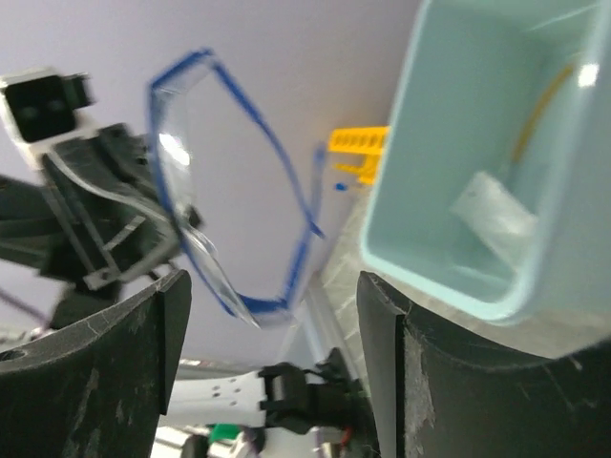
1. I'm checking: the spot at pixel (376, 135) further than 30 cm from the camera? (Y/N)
Y
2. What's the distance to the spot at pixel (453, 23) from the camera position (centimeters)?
about 42.2 cm
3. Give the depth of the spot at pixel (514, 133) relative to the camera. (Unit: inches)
about 18.0 in
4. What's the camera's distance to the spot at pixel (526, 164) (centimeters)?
about 44.2 cm
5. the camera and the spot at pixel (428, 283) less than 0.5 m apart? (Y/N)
Y
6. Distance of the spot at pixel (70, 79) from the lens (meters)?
about 0.273 m
